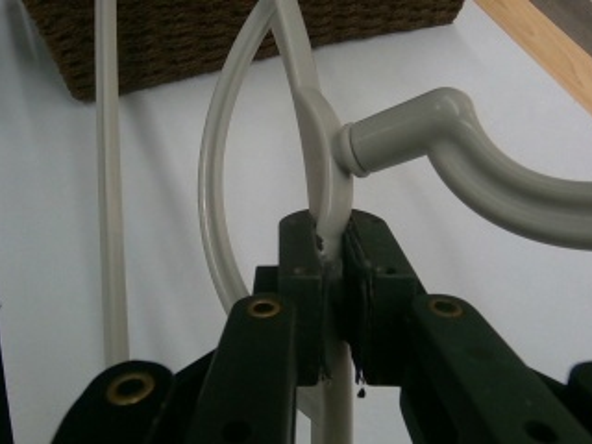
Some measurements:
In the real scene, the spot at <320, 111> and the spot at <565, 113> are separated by 36.6 centimeters, point to point.
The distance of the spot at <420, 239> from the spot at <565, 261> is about 10.9 centimeters.
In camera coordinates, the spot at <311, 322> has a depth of 7.7 centimeters.
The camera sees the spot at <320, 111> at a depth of 10.3 centimeters.
